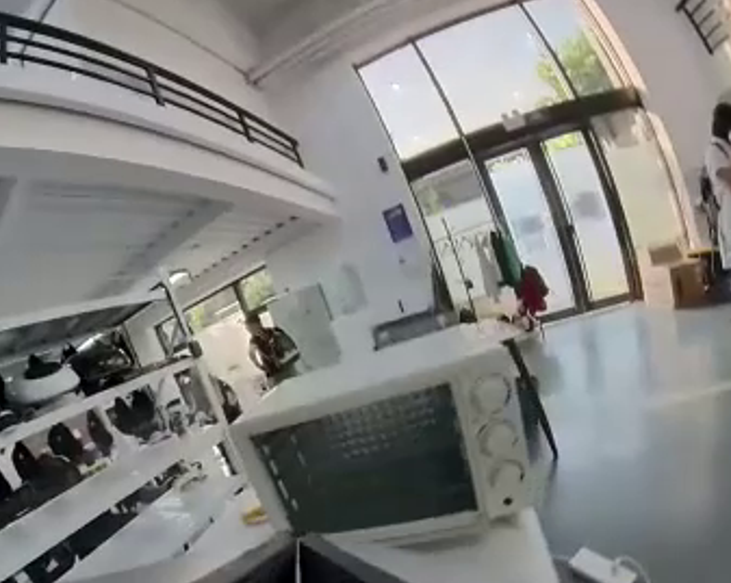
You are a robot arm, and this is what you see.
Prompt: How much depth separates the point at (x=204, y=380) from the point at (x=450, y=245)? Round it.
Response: 2.7 metres

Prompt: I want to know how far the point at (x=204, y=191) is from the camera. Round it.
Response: 2.5 metres

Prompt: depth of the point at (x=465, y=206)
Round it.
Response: 4.4 metres

